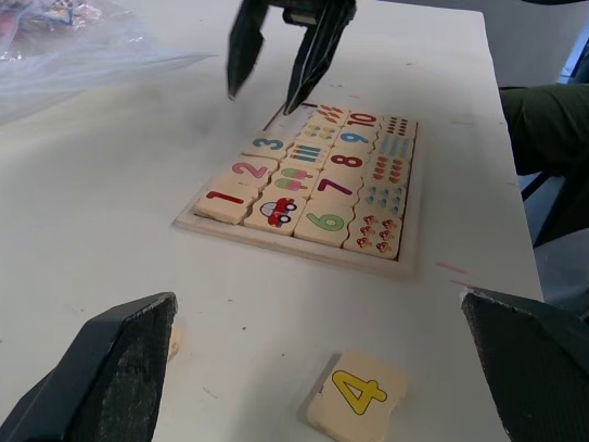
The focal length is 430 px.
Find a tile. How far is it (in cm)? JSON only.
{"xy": [362, 390], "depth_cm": 15.9}
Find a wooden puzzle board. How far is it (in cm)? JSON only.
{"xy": [291, 124], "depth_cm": 33.8}
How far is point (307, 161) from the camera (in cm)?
29.0
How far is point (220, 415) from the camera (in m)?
0.153
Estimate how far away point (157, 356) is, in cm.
9.1
